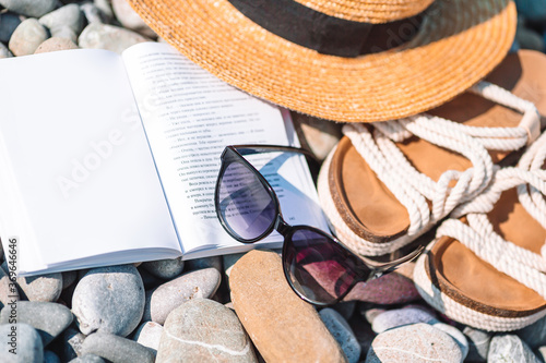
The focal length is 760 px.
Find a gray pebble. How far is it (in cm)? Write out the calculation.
Location: (180, 292)
Endpoints: (144, 312), (218, 273)
Span in the image = √((218 − 144)² + (312 − 273)²) = 84 px
True span ≈ 6.5 cm
Distance = focal length × true span ÷ span in the image = 760 × 6.5 ÷ 84 = 58.8 cm
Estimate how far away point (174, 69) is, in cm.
64.1
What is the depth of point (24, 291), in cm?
55.8
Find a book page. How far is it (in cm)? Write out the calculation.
Location: (202, 140)
Endpoints: (130, 48), (318, 227)
Span in the image = √((318 − 130)² + (227 − 48)²) = 260 px
True span ≈ 21.5 cm
Distance = focal length × true span ÷ span in the image = 760 × 21.5 ÷ 260 = 62.8 cm
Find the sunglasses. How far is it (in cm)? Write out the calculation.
Location: (301, 243)
Endpoints: (221, 171), (352, 287)
Span in the image = √((352 − 221)² + (287 − 171)²) = 175 px
True span ≈ 13.6 cm
Distance = focal length × true span ÷ span in the image = 760 × 13.6 ÷ 175 = 59.1 cm
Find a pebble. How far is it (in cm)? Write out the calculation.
Location: (204, 335)
Endpoints: (163, 331), (249, 339)
Span in the image = √((249 − 163)² + (339 − 331)²) = 86 px
True span ≈ 6.2 cm
Distance = focal length × true span ÷ span in the image = 760 × 6.2 ÷ 86 = 54.8 cm
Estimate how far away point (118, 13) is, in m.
0.710
